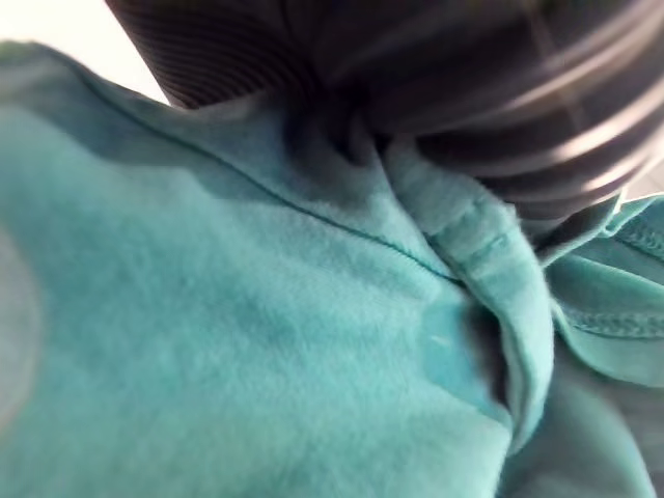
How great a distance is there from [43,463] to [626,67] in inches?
3.87

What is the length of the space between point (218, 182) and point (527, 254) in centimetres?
6.2

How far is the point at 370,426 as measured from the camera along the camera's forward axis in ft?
0.212

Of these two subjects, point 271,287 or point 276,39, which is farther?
point 276,39

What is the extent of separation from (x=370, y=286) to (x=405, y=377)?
0.020 metres

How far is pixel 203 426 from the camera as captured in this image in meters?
0.055

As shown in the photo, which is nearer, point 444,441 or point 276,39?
point 444,441

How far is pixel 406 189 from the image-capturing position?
0.064 m

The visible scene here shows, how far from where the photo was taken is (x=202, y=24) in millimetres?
110

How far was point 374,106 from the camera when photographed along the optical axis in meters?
0.058

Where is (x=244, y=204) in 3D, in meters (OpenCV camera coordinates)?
(-0.018, -0.010, 0.060)

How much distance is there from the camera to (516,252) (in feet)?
0.202

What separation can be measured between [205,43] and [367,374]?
5.03 inches

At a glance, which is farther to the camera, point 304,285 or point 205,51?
point 205,51

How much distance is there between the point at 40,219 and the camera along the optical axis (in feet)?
0.155

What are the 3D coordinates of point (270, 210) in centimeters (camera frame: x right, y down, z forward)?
(-1.4, -1.0, 6.1)

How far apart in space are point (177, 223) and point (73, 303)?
1.9cm

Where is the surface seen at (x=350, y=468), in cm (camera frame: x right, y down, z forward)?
(0.2, 4.1, 6.2)

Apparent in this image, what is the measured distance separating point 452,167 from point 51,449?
0.254 ft

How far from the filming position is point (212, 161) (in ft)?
0.193

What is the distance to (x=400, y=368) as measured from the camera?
0.213ft
